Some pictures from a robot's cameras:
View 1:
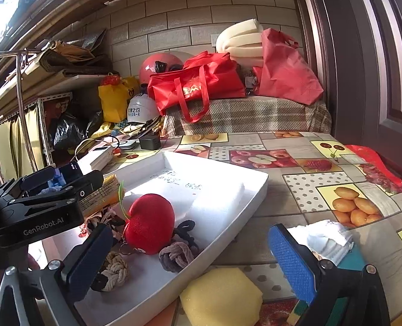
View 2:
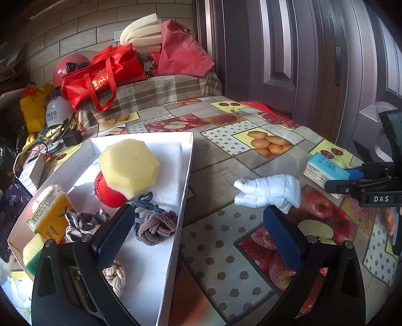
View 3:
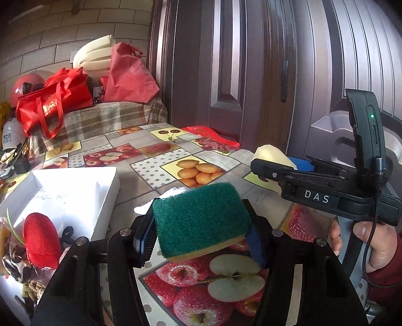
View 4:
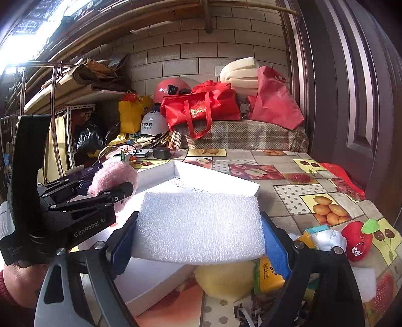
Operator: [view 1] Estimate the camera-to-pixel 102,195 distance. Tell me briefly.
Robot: That's 20.3 cm.
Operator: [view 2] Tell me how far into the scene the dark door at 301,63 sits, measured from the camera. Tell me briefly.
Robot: 45.7 cm.
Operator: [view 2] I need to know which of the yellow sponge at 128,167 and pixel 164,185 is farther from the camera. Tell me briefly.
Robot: Pixel 164,185, by depth.
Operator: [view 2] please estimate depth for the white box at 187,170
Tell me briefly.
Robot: That's 18.6 cm.
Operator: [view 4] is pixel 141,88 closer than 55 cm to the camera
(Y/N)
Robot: N
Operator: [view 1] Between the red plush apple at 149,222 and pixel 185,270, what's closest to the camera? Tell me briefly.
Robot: Pixel 185,270 is nearer the lens.
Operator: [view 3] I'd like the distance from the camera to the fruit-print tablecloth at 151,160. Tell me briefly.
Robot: It's about 37.5 cm away.
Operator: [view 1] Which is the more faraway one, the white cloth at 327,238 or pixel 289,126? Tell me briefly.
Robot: Pixel 289,126 is the farther one.
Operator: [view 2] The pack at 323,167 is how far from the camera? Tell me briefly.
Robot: Its depth is about 16.3 cm.
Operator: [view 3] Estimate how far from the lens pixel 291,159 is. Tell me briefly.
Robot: That's 19.2 cm.
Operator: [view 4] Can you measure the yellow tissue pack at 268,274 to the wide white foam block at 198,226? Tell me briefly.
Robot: 9.4 cm or so.
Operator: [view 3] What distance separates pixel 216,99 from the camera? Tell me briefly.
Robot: Estimated at 79.6 cm.
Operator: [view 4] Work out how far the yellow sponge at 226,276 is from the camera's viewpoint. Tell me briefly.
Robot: Its depth is about 12.7 cm.
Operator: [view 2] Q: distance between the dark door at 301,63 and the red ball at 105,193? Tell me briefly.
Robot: Approximately 79.6 cm.
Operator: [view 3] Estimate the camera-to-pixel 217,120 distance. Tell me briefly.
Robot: Looks like 82.7 cm.
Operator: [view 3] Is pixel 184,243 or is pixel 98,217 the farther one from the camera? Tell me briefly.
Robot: Pixel 98,217.
